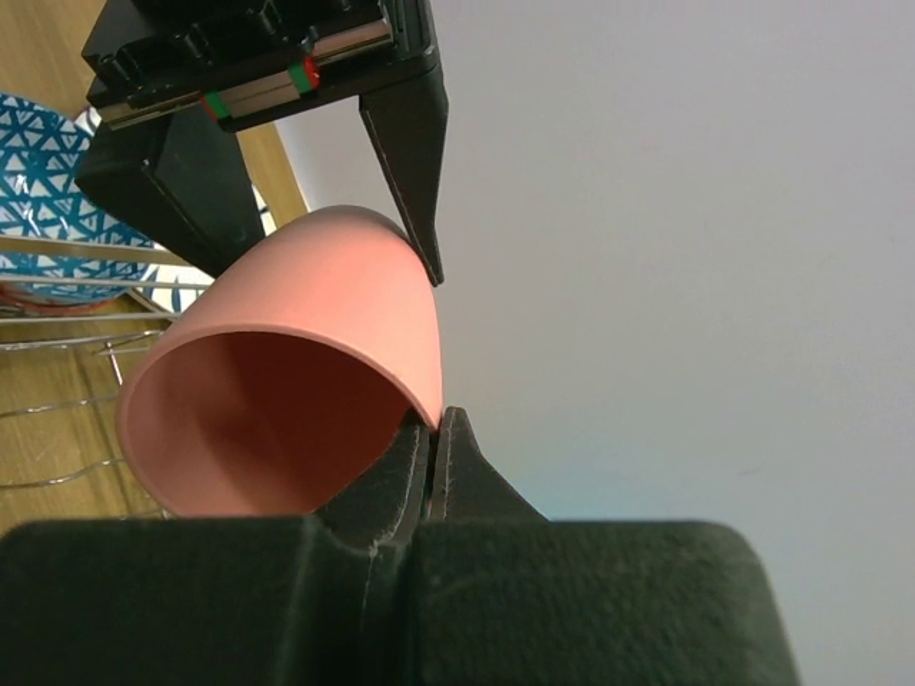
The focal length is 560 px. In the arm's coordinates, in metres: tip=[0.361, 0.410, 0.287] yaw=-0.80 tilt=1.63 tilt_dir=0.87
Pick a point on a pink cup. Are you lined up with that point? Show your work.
Pink cup: pixel (278, 389)
Spot straight below the gripper: (291, 479)
Gap right in the picture ≈ -0.012 m
Gap up in the picture ≈ 0.029 m
Picture right, in the arm's axes = (cos(yaw), sin(yaw)) = (cos(-0.80), sin(-0.80)) = (0.697, -0.717)
Picture up, in the arm's axes = (-sin(yaw), cos(yaw)) = (0.717, 0.697)
Move = gap right × picture right + gap up × picture up = -0.012 × (0.697, -0.717) + 0.029 × (0.717, 0.697) = (0.012, 0.029) m
Goal = tip + move = (0.361, 0.410) + (0.012, 0.029) = (0.373, 0.439) m
Distance to move = √(0.012² + 0.029²) = 0.031 m
Lined up (within 0.02 m)? 0.031 ≥ 0.02, so no
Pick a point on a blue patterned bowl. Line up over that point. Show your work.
Blue patterned bowl: pixel (43, 206)
Spot straight below the gripper: (291, 479)
Gap right in the picture ≈ -0.085 m
Gap up in the picture ≈ 0.207 m
Picture right, in the arm's axes = (cos(yaw), sin(yaw)) = (cos(-0.80), sin(-0.80)) = (0.697, -0.717)
Picture up, in the arm's axes = (-sin(yaw), cos(yaw)) = (0.717, 0.697)
Move = gap right × picture right + gap up × picture up = -0.085 × (0.697, -0.717) + 0.207 × (0.717, 0.697) = (0.089, 0.205) m
Goal = tip + move = (0.361, 0.410) + (0.089, 0.205) = (0.450, 0.615) m
Distance to move = √(0.089² + 0.205²) = 0.223 m
Lined up before moving (within 0.02 m)? 0.223 ≥ 0.02, so no
